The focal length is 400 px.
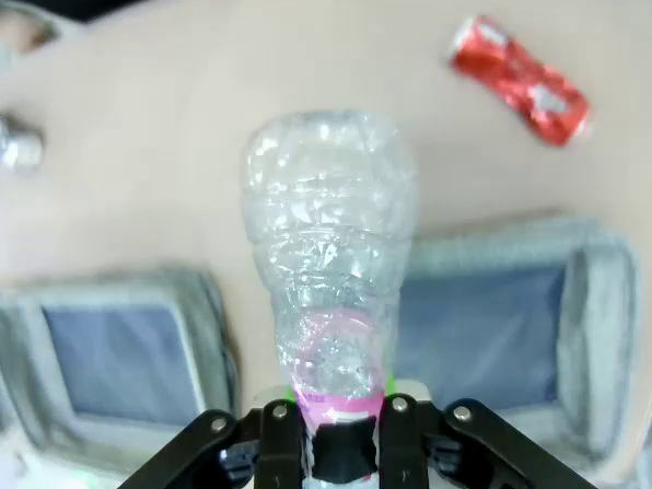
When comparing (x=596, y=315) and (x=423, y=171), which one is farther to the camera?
(x=423, y=171)

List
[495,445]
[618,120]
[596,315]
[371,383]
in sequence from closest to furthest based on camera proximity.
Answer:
[495,445] < [371,383] < [596,315] < [618,120]

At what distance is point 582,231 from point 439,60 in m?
0.183

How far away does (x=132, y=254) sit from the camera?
0.373 metres

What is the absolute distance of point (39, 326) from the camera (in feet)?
1.287

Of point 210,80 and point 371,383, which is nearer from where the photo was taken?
point 371,383

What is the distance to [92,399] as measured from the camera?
15.93 inches

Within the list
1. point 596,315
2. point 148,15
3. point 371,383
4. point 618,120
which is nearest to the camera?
point 371,383

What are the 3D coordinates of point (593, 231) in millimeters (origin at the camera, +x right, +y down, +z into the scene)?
(194, -12, 245)

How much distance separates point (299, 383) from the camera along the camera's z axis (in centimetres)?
10.8

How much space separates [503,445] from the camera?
0.084 m

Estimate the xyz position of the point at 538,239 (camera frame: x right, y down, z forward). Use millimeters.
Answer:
(158, -5, 268)

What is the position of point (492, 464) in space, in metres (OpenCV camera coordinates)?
(0.042, 0.054, 0.083)

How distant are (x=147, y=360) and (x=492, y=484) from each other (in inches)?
15.19

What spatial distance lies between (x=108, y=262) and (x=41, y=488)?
59.6 cm

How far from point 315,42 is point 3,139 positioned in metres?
0.348

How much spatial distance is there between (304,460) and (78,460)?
1.424ft

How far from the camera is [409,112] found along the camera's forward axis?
32.1 centimetres

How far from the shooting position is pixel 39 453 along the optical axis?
349 millimetres

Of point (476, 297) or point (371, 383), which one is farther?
point (476, 297)

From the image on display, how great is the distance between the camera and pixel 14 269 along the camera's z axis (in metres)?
0.400

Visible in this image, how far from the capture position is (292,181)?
0.112 m

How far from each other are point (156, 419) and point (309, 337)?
384mm
